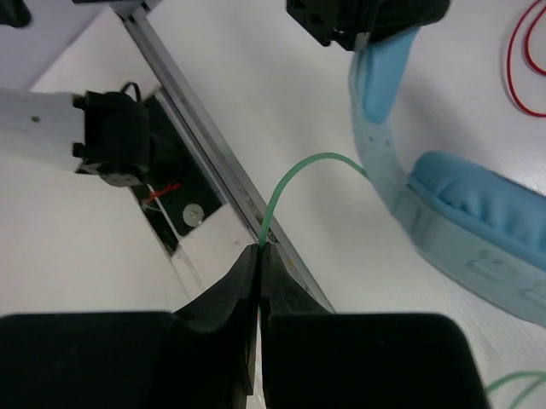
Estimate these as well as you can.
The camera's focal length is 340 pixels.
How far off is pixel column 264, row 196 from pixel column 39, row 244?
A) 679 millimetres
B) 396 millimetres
B
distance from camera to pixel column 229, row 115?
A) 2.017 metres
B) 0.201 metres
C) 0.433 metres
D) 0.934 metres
C
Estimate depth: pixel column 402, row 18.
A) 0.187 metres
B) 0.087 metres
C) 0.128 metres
A
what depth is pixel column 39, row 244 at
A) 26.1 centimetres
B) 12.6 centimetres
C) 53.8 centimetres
C
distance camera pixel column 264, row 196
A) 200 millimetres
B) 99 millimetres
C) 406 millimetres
C
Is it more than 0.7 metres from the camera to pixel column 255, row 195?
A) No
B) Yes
A
